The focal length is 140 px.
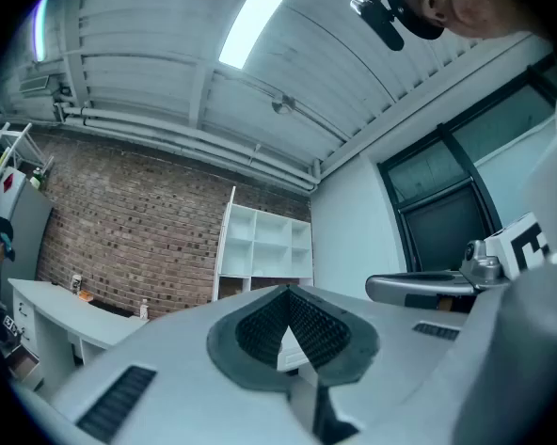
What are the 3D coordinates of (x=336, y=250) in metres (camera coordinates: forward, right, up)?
(1.574, 0.675, -0.334)

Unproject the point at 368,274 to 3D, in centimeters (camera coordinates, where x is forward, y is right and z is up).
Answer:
(116.3, 84.2, -49.6)

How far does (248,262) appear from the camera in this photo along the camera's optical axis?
122.2 cm

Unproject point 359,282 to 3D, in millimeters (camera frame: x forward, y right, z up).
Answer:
(1216, 790, -596)

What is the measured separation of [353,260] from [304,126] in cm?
158.8

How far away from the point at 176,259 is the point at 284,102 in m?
1.62

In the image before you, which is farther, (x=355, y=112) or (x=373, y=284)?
(x=355, y=112)

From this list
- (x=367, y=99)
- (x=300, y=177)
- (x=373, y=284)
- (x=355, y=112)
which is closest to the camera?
(x=373, y=284)

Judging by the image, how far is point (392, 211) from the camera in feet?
3.96

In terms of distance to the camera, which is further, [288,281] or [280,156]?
[280,156]

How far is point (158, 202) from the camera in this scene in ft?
3.85

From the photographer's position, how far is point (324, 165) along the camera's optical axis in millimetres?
1898

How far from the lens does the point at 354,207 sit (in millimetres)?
1467

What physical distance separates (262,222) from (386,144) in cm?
166.6

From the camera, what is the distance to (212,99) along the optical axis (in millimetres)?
1115

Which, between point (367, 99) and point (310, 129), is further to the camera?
point (310, 129)

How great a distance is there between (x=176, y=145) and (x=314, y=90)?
1545mm

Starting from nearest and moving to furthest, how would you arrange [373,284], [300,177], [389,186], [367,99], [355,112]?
[373,284] → [367,99] → [355,112] → [389,186] → [300,177]

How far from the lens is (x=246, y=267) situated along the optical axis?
1.24m

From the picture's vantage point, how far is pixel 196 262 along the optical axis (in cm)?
121.4

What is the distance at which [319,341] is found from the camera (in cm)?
7.1

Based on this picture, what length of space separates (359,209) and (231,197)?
1.28 metres

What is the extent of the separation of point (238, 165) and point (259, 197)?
469 mm
